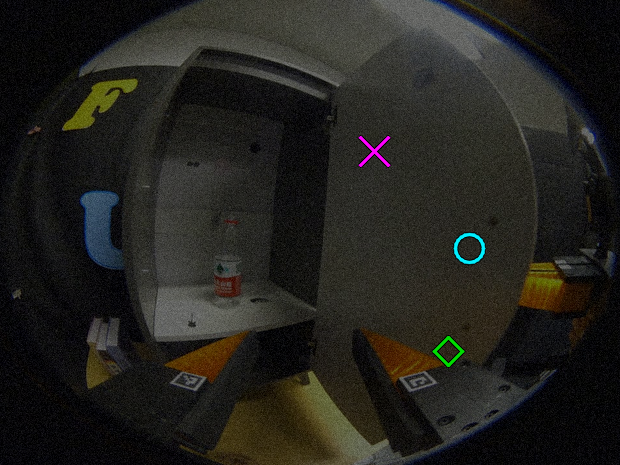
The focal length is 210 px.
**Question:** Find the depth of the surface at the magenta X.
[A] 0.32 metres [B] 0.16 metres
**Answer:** [A]

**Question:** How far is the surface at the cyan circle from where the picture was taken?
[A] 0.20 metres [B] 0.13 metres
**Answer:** [A]

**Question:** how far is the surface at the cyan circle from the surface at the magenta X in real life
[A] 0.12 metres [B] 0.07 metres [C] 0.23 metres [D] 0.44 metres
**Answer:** [C]

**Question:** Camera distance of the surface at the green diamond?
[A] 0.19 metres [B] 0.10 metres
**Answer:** [A]

